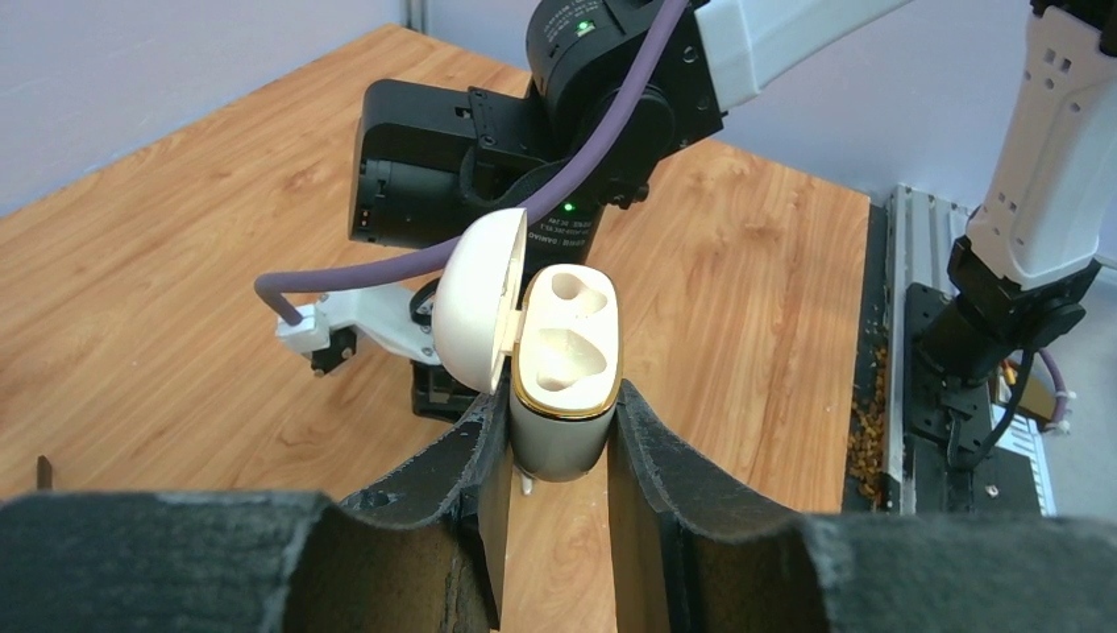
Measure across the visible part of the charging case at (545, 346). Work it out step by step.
Real span: about 4.9 cm
Endpoints: (461, 236), (608, 430)
Span in the image = sqrt((608 - 461)^2 + (430 - 236)^2) = 243 px
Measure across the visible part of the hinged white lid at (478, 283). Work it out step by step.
Real span: about 3.6 cm
Endpoints: (471, 387), (483, 216)
Span in the image = sqrt((483 - 471)^2 + (387 - 216)^2) = 171 px
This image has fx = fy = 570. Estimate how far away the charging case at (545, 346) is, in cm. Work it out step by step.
Distance = focal length * real span / span in the image = 570 * 4.9 / 243 = 11.5 cm
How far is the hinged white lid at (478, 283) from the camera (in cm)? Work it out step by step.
Distance = focal length * real span / span in the image = 570 * 3.6 / 171 = 12.0 cm
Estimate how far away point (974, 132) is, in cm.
67.1
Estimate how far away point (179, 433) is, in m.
0.37
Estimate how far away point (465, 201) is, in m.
0.25
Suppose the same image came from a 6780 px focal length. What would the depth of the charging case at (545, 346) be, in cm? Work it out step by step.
Distance = focal length * real span / span in the image = 6780 * 4.9 / 243 = 136.7 cm
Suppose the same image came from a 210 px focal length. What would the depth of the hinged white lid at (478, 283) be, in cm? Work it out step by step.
Distance = focal length * real span / span in the image = 210 * 3.6 / 171 = 4.4 cm
